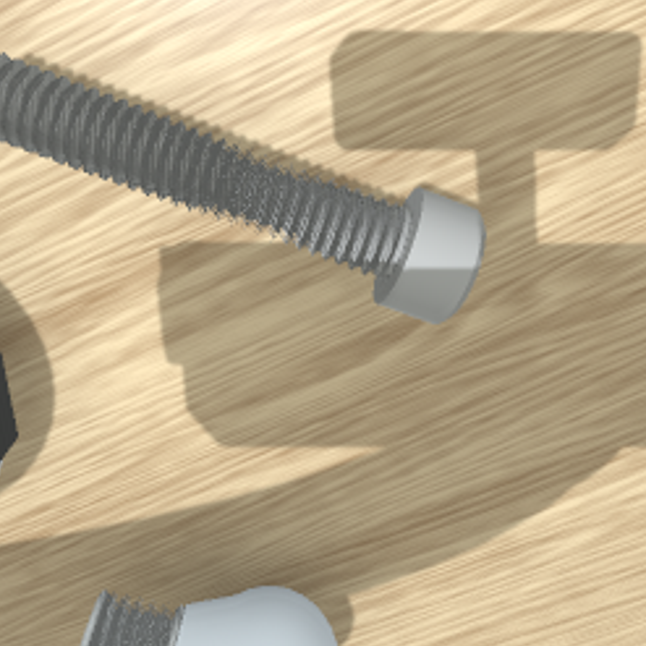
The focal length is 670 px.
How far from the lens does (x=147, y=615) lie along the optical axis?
0.22 meters

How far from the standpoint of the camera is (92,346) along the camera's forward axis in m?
0.20

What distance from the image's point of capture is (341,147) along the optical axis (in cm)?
16.8

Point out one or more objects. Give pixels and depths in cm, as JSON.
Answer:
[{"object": "bolt", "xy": [179, 163], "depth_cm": 14.8}]

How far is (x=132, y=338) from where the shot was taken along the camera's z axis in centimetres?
19.8

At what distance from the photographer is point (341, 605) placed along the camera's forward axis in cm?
24.6

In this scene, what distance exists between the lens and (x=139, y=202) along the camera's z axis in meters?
0.18

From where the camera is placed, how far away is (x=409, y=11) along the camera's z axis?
0.497ft
